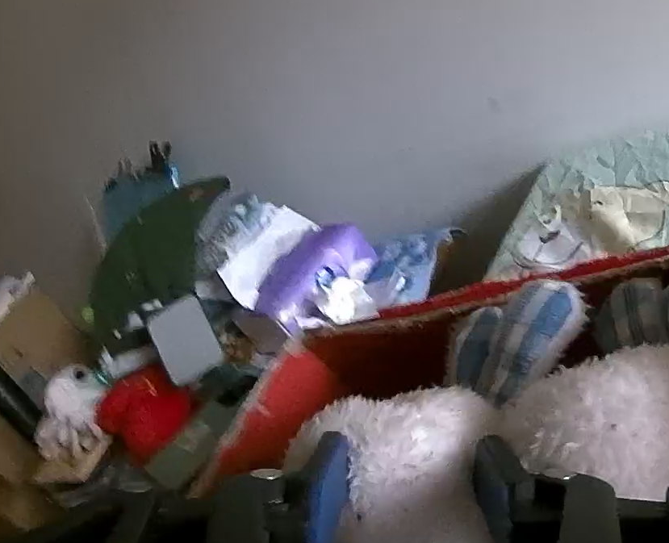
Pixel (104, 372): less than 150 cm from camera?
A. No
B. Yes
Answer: B.
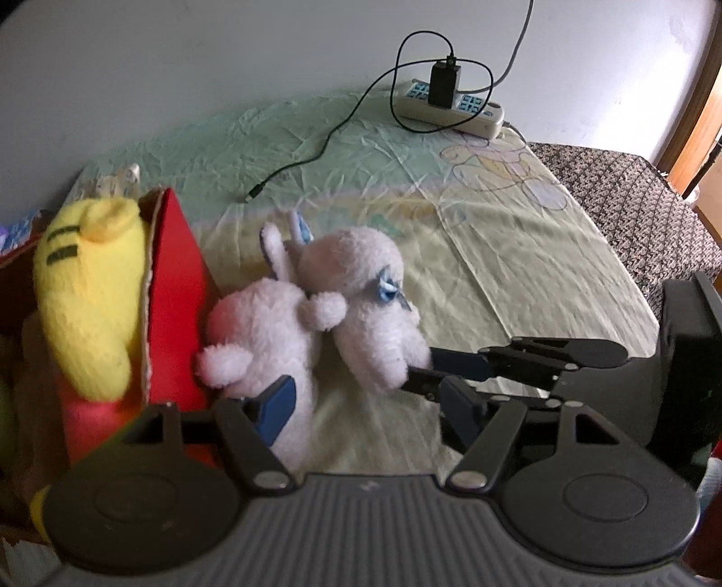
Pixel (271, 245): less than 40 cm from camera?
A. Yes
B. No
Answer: A.
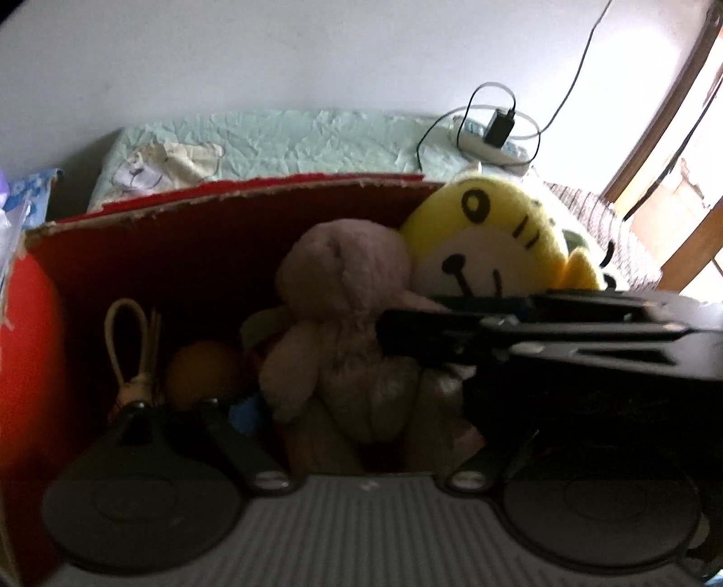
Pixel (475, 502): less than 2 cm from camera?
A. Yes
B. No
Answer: B.
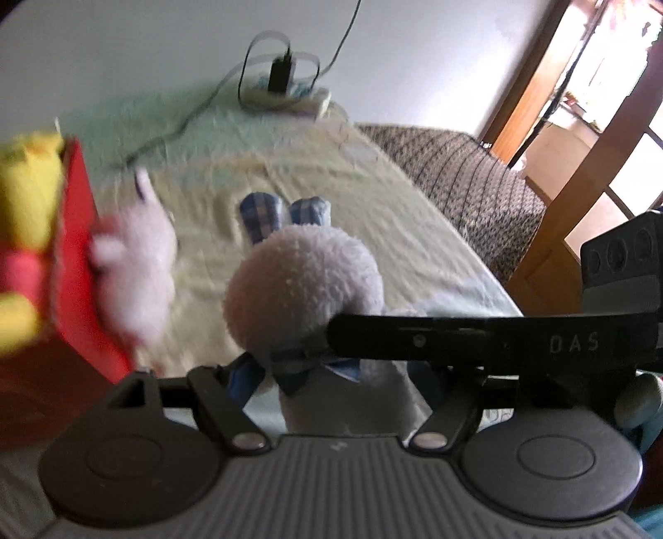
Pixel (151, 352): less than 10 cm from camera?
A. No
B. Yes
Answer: A.
